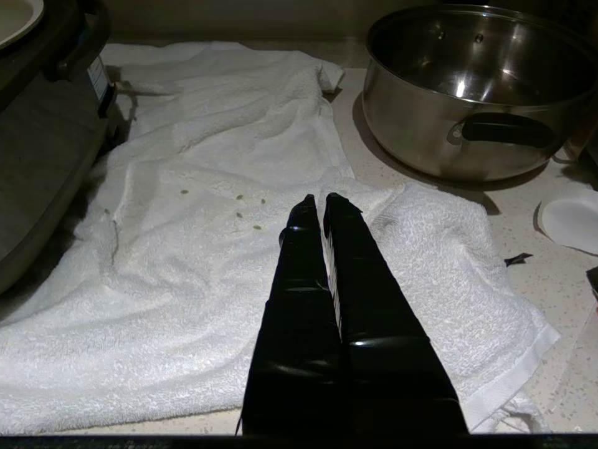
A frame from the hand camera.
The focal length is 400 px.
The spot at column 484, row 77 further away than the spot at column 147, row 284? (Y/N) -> Y
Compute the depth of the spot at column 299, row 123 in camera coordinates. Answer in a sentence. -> It's about 52.7 cm away.
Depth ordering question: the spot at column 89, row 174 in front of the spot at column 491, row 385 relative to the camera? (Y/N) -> N
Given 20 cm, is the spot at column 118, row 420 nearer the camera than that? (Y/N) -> N
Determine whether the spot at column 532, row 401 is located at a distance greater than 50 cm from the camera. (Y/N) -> N
